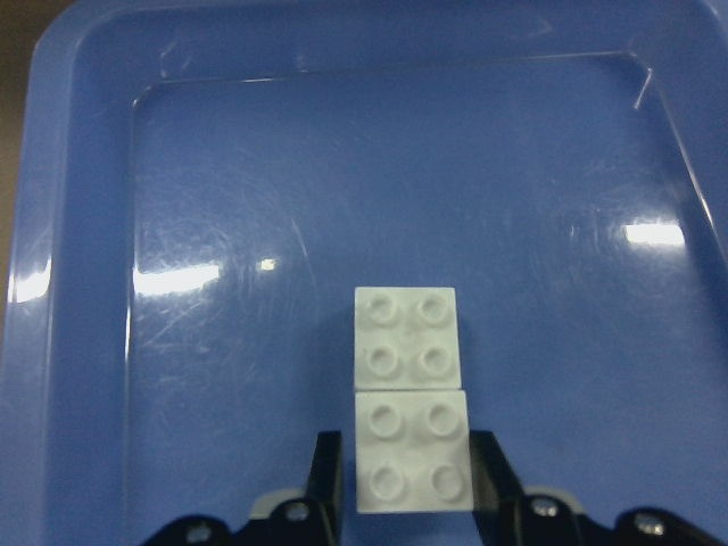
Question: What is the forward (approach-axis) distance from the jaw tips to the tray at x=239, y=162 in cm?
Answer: 5.2 cm

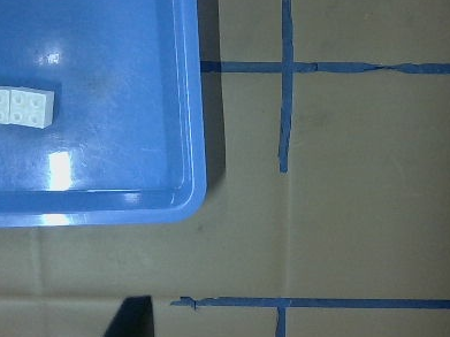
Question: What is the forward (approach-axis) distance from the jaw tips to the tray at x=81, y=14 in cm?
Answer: 34.0 cm

